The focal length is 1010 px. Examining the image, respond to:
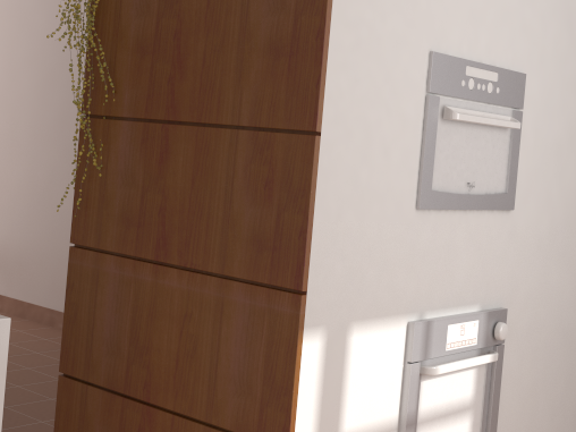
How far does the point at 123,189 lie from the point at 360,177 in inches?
28.4

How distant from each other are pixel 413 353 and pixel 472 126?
719 millimetres

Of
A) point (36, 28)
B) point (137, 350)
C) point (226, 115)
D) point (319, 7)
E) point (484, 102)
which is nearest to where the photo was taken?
point (319, 7)

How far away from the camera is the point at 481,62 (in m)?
3.14

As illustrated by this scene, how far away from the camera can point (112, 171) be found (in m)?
2.96

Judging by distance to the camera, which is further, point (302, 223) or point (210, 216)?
point (210, 216)

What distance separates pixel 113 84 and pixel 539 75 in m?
1.47

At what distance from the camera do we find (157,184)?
2.85m

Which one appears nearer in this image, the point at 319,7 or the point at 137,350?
the point at 319,7

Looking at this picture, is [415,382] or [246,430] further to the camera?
[415,382]

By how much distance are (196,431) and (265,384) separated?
0.28 m

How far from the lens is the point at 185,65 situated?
278cm

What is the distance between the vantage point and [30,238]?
5.91m

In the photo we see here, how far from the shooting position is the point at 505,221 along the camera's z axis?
3385mm

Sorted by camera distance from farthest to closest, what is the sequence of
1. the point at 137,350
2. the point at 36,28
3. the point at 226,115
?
the point at 36,28, the point at 137,350, the point at 226,115

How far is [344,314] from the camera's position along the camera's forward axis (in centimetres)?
269

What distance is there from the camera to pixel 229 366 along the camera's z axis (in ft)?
8.79

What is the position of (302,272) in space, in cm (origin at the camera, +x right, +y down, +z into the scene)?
(3, 14, 253)

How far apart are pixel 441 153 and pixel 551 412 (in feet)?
4.44

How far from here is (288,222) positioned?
8.40ft

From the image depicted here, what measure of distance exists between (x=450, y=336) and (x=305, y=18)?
114 cm

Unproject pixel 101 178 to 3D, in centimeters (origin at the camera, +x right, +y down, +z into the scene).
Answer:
(-56, -11, 299)

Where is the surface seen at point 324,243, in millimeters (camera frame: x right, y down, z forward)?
(93, 68, 2587)
